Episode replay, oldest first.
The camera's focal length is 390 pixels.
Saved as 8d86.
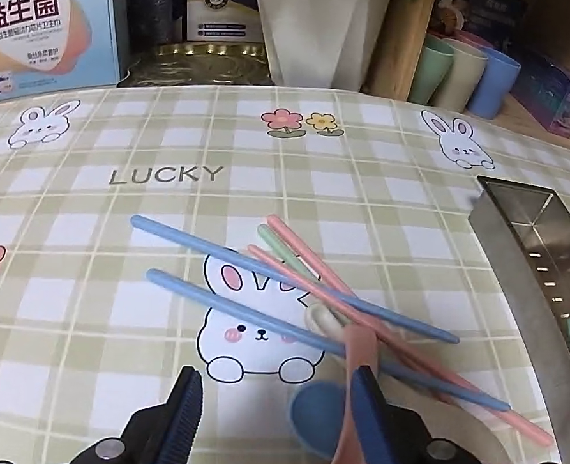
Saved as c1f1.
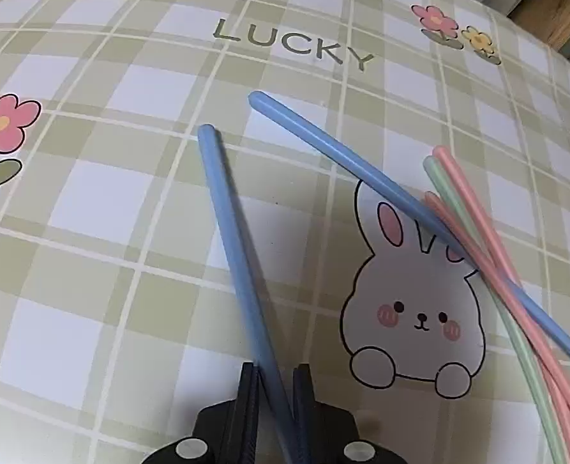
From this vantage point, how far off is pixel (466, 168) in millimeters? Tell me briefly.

Roughly 195 millimetres from the viewpoint.

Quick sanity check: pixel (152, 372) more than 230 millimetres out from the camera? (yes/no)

no

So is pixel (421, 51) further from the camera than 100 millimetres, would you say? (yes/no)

yes

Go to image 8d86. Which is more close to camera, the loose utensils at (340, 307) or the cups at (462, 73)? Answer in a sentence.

It looks like the loose utensils is nearer.

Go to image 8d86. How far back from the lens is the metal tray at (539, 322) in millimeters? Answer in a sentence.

It's 211 millimetres away.

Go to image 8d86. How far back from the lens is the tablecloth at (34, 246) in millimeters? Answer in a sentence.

The camera is 239 millimetres from the tablecloth at (34, 246).

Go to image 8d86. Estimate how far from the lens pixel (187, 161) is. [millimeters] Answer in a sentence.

Pixel (187, 161) sits about 320 millimetres away.

